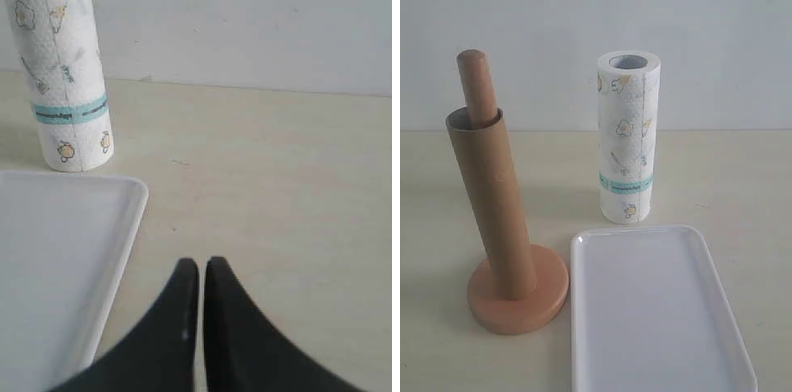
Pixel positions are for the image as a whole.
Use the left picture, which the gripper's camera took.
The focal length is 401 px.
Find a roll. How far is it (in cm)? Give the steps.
Position in the image: (63, 90)
Opposite edges: (30, 88), (103, 76)
Size in pixels = √((103 - 30)² + (88 - 76)²) = 74 px
Actual size ≈ 7.6 cm
Depth = focal length × actual size / size in pixels = 401 × 7.6 / 74 = 41.2 cm
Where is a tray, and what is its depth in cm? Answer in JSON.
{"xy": [121, 221], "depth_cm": 39.8}
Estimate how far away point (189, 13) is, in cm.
61.8
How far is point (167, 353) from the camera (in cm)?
6.9
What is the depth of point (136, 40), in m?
0.66
